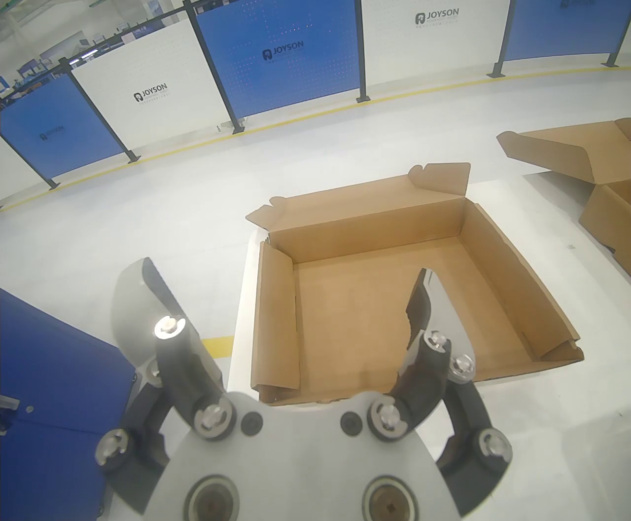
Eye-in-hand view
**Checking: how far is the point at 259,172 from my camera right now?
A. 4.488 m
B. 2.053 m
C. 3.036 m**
B.

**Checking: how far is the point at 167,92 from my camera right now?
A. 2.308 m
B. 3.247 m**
A.

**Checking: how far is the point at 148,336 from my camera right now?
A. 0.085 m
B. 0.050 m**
A.

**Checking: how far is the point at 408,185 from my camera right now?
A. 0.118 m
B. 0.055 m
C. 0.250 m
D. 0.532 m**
D.

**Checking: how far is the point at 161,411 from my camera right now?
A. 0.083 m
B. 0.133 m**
A.

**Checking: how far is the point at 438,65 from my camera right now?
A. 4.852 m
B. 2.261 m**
B.

